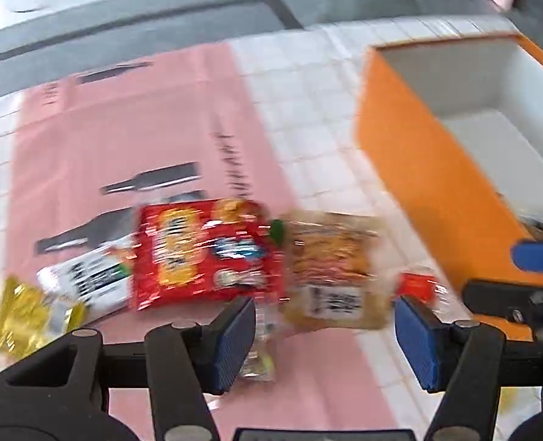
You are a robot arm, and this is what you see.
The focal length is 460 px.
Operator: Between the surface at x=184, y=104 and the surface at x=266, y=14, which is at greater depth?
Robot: surface at x=266, y=14
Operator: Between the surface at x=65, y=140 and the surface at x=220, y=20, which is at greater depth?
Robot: surface at x=220, y=20
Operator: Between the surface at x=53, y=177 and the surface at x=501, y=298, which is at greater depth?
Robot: surface at x=53, y=177
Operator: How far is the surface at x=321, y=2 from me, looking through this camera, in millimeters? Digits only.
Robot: 1468
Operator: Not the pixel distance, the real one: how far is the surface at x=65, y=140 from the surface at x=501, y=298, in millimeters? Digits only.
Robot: 453
